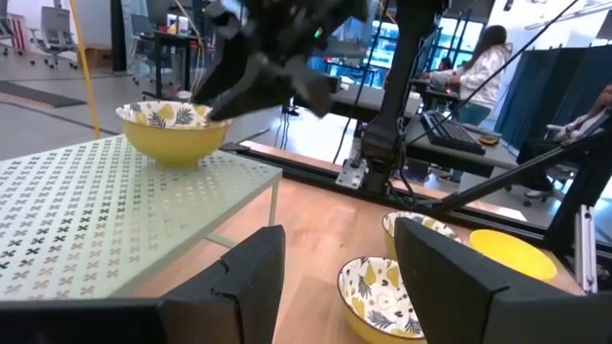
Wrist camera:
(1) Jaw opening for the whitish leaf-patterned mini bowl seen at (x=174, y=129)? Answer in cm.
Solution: 9.7 cm.
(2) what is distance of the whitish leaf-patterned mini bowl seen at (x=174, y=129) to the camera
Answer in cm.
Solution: 29.5 cm.
